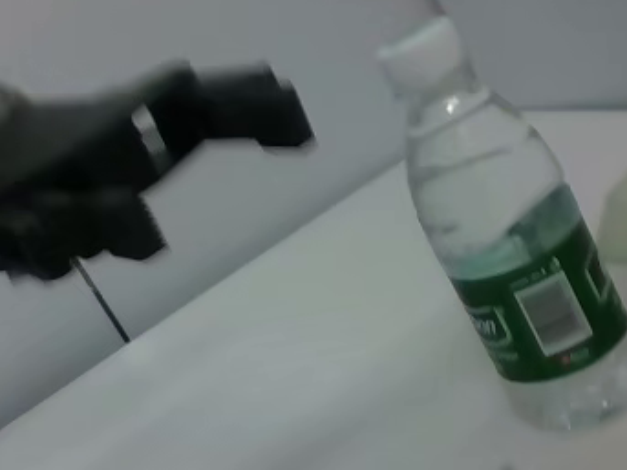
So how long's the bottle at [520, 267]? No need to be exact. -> about 17 cm
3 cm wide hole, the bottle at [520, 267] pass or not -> no
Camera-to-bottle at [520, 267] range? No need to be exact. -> about 43 cm
